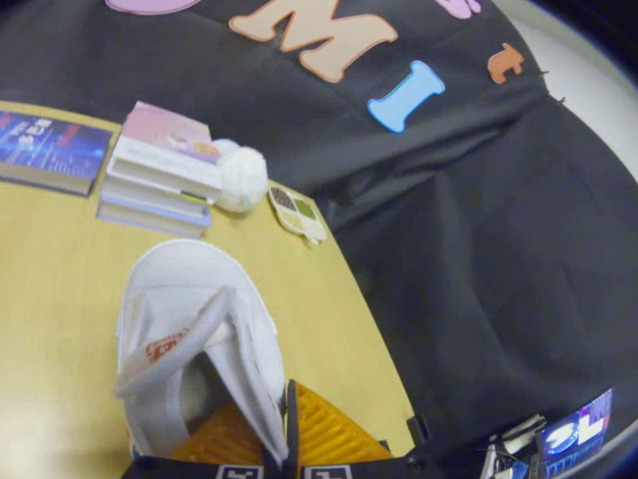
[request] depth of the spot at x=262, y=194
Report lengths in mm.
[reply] Somewhere near 513 millimetres.
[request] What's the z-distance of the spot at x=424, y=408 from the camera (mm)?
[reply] 857 millimetres.
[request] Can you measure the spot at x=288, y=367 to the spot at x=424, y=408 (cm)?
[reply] About 85.1 centimetres, straight-line.
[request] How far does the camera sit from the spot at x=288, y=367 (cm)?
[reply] It's 34.6 centimetres away.
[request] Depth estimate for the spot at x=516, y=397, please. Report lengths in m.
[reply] I'd estimate 0.703 metres.
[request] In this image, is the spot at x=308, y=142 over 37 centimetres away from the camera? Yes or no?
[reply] Yes
